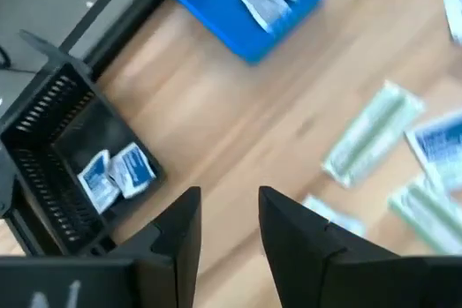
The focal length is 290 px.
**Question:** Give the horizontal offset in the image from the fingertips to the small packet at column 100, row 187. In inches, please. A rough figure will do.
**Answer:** From here, 5 in to the left.

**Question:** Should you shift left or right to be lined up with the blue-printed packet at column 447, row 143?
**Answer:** From what I can see, right.

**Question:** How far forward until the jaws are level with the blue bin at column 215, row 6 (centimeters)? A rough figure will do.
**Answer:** Estimated 22 cm.

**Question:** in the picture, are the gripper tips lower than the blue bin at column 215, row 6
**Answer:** Yes.

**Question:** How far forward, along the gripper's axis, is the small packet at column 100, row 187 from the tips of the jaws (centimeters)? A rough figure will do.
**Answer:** Roughly 16 cm ahead of the tips.

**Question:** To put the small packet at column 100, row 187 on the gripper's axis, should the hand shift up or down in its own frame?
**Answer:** The gripper should go down.

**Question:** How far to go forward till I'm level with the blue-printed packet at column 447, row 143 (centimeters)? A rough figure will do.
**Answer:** About 11 cm.

